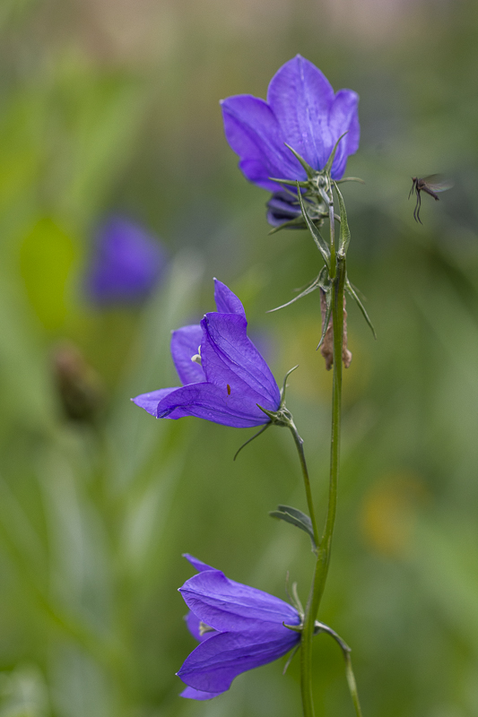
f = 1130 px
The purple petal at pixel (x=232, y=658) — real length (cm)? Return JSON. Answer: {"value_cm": 1.9}
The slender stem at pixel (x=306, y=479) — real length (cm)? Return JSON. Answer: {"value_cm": 1.8}
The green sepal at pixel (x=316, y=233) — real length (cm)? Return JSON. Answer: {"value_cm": 1.2}
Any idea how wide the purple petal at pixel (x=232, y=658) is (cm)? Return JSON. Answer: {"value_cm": 0.7}
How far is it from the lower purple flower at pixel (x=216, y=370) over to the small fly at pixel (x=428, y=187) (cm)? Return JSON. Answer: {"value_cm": 4.5}
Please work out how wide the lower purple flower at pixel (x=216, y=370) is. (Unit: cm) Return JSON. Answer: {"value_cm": 1.9}
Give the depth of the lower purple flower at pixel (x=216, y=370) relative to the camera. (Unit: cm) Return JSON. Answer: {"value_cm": 17.0}
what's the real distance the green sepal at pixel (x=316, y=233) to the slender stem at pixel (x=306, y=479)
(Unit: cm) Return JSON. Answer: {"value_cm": 3.5}
